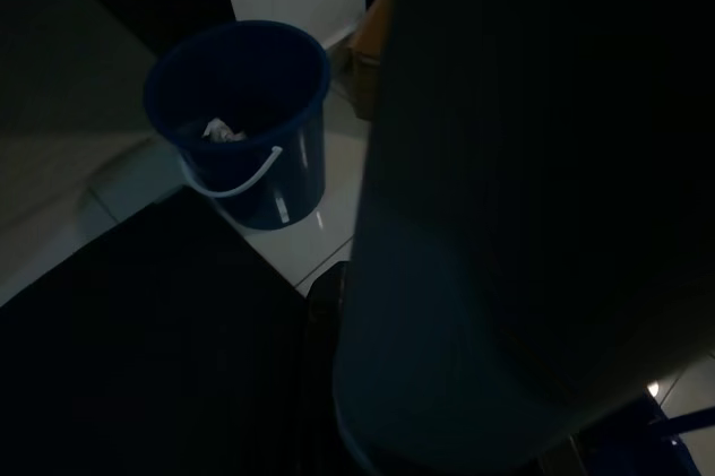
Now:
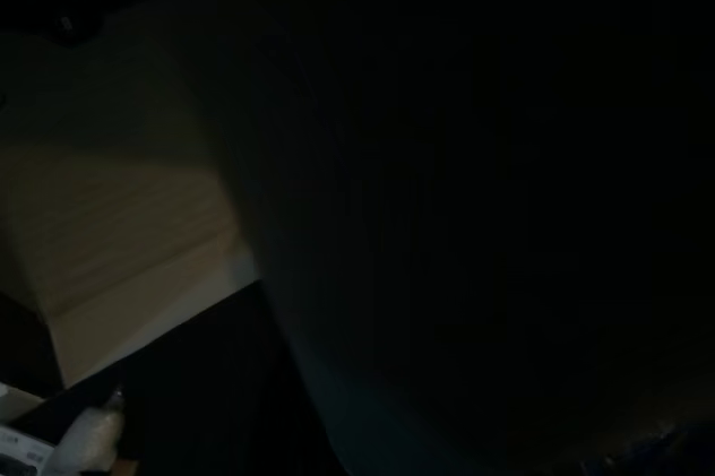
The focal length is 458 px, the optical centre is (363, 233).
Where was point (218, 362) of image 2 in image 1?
[62, 322]
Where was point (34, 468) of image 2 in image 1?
out of view
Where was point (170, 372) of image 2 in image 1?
[9, 342]
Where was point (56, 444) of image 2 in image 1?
out of view
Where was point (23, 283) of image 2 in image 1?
out of view
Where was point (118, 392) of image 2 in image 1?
out of view
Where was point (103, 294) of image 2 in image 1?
out of view
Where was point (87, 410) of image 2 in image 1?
out of view
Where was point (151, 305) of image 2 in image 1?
out of view
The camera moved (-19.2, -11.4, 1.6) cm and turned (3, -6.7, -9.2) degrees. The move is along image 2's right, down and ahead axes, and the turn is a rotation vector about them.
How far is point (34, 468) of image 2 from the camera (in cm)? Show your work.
In image 1: out of view, so can't triangulate
Depth ~ 73.1 cm
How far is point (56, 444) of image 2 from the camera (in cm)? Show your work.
In image 1: out of view, so can't triangulate
Depth ~ 75.2 cm
